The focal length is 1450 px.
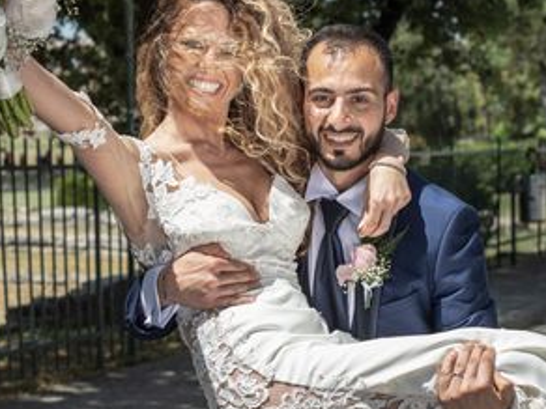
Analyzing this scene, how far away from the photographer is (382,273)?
266 cm

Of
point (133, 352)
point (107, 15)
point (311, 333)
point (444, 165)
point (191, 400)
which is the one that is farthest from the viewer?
point (444, 165)

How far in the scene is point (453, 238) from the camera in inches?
108

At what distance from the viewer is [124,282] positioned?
1168cm

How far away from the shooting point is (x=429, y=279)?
2729 millimetres

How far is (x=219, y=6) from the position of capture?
280cm

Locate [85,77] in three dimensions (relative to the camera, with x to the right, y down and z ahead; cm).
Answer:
(-194, -131, 1508)

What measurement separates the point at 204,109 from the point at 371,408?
67cm

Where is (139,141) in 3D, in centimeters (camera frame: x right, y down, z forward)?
(-26, -13, 288)

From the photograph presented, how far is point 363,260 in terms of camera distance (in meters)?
2.65

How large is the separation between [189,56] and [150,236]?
13.9 inches

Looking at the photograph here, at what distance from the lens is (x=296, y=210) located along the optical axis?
276 cm

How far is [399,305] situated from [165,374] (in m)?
7.90

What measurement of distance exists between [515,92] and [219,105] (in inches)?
1912

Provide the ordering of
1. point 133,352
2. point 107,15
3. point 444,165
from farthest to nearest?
point 444,165
point 107,15
point 133,352

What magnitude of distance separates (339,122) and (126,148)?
16.0 inches

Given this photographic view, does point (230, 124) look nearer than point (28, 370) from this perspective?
Yes

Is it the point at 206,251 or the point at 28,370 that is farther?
the point at 28,370

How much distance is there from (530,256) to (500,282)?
148 inches

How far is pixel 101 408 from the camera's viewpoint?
9.07 meters

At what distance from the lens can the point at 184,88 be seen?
2.82 meters

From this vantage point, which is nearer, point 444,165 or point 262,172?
point 262,172

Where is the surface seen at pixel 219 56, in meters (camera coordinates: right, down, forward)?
(-0.10, -0.28, 2.78)
